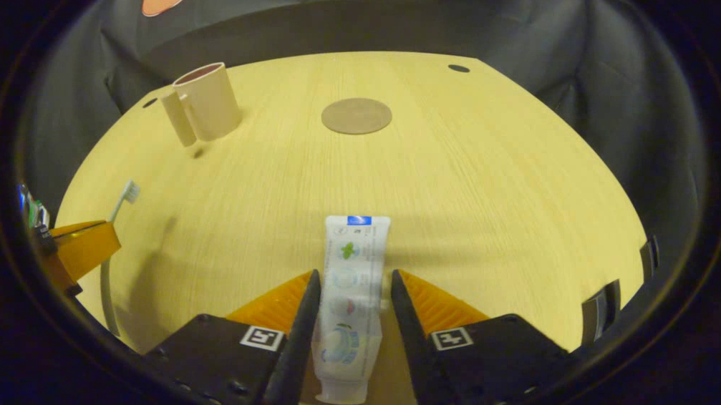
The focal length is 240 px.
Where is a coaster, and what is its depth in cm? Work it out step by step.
Position in the image: (356, 116)
Opposite edges: (321, 116), (392, 116)
Apparent span = 392 − 321 = 71 px
Physical span ≈ 9.4 cm
Depth = focal length × physical span ÷ apparent span = 240 × 9.4 ÷ 71 = 31.8 cm
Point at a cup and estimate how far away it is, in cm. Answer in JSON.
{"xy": [206, 101], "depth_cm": 24.2}
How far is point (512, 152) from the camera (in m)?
0.243
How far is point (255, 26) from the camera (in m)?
0.458
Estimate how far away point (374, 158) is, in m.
0.240
